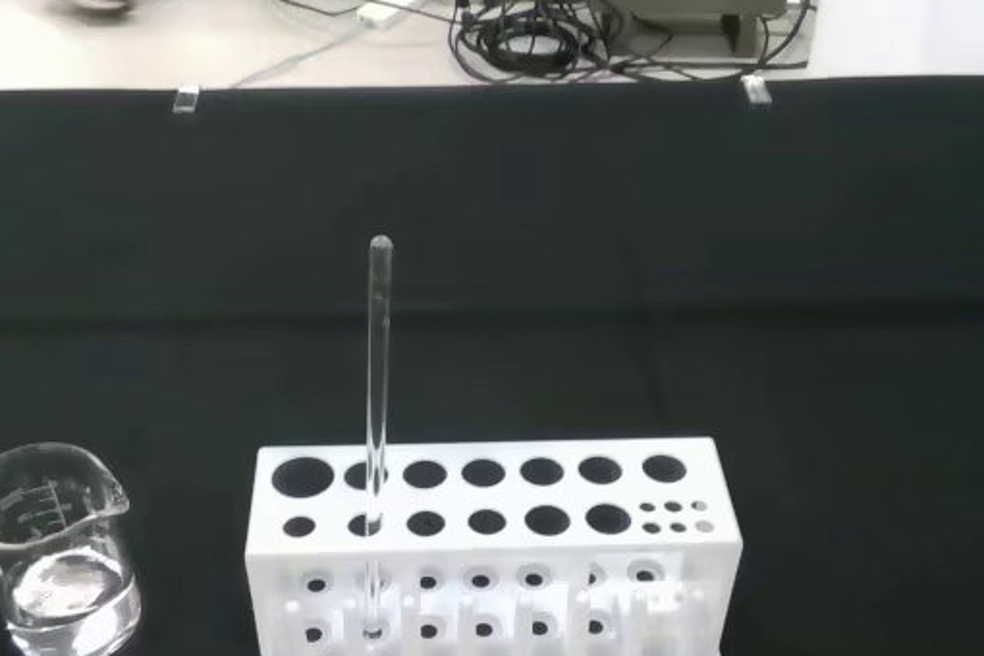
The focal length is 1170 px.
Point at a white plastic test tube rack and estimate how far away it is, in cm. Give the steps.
Pixel: (558, 575)
Edges: (252, 585), (734, 573)
Span in the image = √((734 - 252)² + (585 - 573)²) = 482 px
True span ≈ 22.5 cm
Distance from the camera = focal length · true span / span in the image = 1170 · 22.5 / 482 = 54.6 cm
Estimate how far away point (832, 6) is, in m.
1.81
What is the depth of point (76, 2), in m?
2.75
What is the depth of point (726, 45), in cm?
268.4
